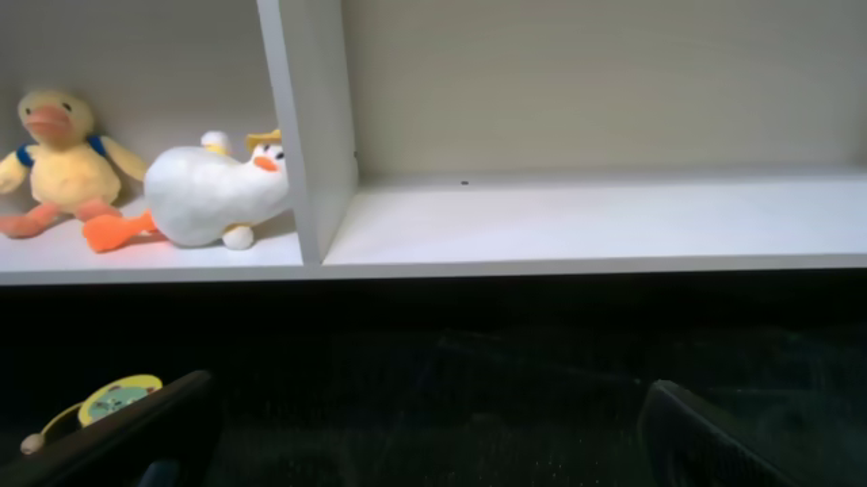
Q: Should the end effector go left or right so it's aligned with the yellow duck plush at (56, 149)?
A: left
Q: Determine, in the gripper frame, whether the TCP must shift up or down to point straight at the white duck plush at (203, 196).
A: down
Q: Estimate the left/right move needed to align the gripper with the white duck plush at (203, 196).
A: 17.5 centimetres to the left
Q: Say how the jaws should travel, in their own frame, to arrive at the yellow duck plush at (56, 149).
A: 33.1 centimetres to the left, 3.2 centimetres down, 29.7 centimetres forward
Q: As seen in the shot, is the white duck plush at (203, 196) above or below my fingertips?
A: above
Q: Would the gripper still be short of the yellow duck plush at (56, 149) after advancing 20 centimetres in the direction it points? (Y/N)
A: Y
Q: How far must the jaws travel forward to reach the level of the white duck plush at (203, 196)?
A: roughly 23.3 centimetres
